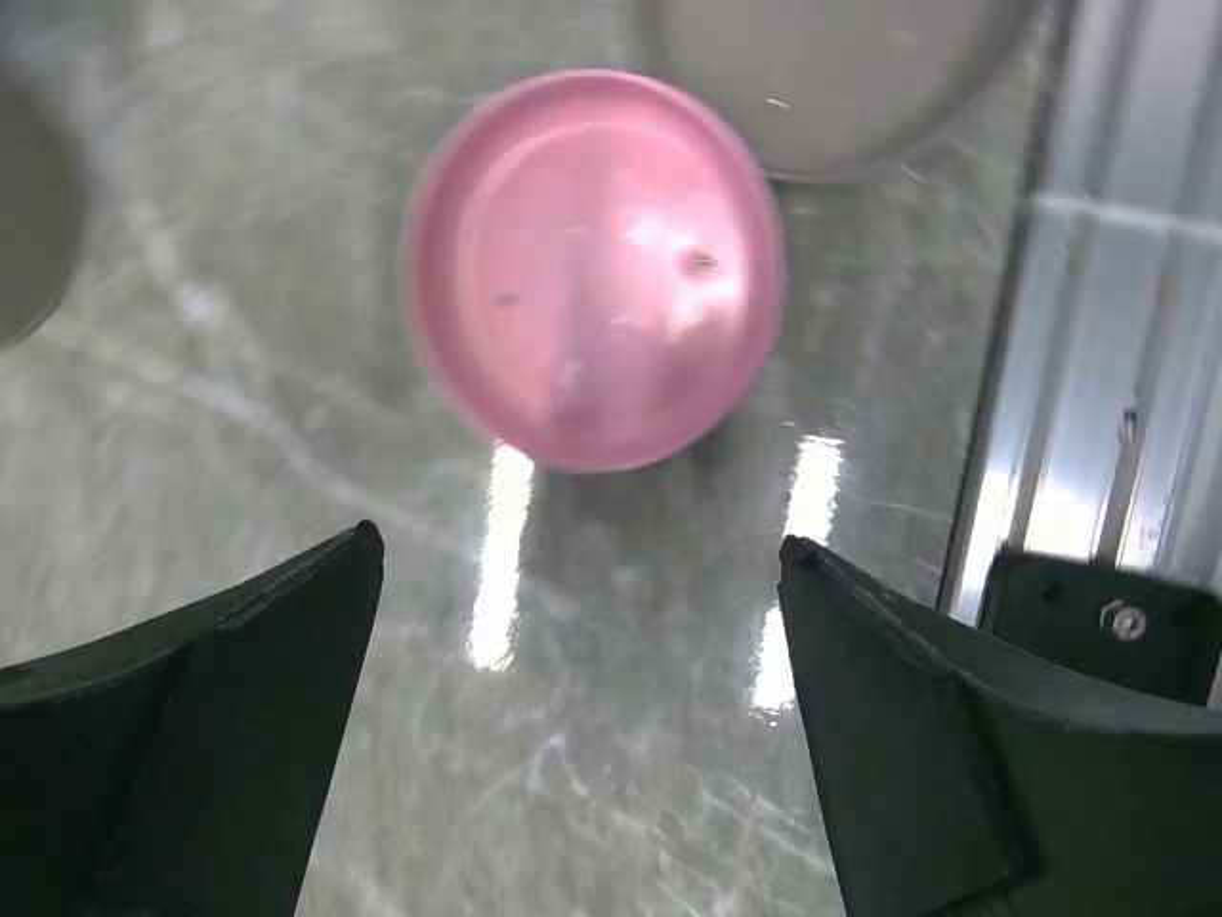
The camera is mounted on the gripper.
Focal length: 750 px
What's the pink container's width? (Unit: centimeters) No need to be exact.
11 centimetres
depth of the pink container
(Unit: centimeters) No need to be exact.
23 centimetres
